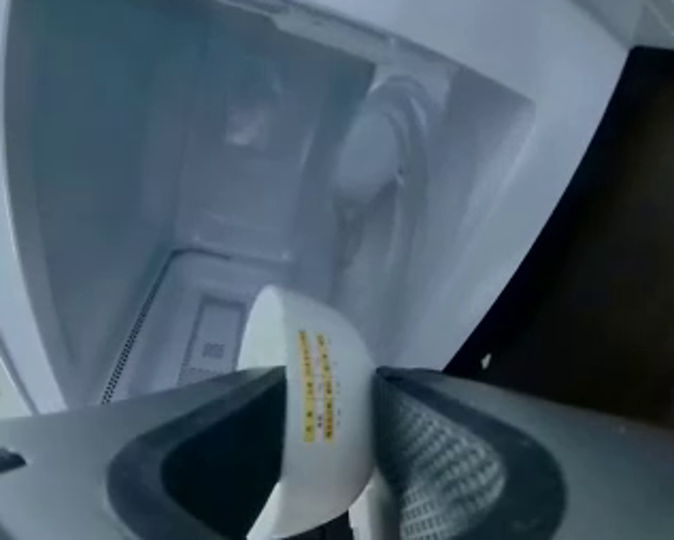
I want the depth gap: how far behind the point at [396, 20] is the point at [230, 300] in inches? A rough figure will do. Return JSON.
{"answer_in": 13}
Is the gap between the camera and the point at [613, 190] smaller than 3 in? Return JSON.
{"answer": false}
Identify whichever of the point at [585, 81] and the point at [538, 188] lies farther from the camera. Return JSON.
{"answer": "point at [538, 188]"}
